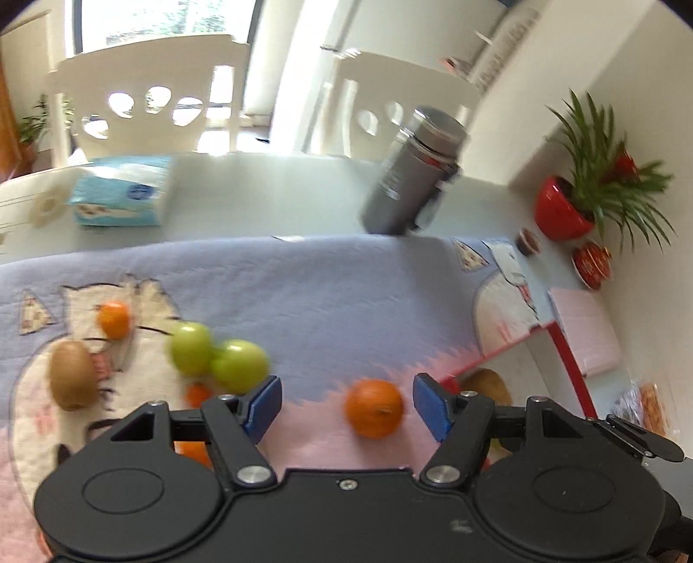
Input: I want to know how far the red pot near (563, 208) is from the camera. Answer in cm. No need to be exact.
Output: 57cm, roughly.
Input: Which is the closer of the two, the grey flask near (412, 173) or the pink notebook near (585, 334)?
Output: That's the grey flask.
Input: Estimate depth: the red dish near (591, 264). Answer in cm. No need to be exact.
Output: Roughly 57cm.
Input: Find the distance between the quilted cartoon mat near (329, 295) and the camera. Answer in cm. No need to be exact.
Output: 36cm, roughly.
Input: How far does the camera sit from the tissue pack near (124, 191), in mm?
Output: Its depth is about 306mm.
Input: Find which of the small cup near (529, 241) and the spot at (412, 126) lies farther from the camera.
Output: The small cup near (529, 241) is deeper.
